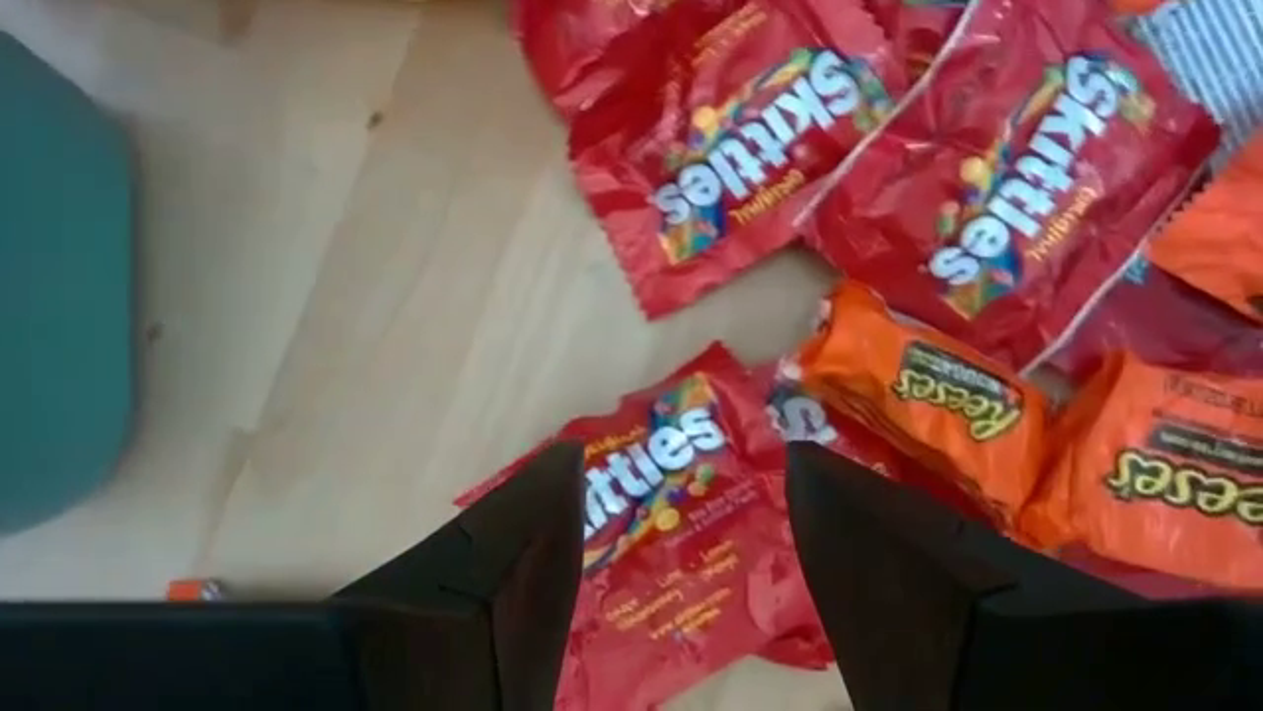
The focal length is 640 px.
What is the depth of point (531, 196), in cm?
17.4
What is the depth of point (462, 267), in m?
0.17
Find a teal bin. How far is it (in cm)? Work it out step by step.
Position in the image: (68, 378)
Edges: (68, 81), (68, 506)
Span in pixels = 506 - 81 = 425 px
Actual span ≈ 10.5 cm
Depth = focal length × actual span / span in pixels = 640 × 10.5 / 425 = 15.8 cm
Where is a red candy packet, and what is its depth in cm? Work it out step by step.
Position in the image: (993, 206)
Edges: (915, 90), (1127, 261)
Span in pixels = √((1127 - 915)² + (261 - 90)²) = 272 px
Actual span ≈ 6.6 cm
Depth = focal length × actual span / span in pixels = 640 × 6.6 / 272 = 15.5 cm
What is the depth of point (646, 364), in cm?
16.9
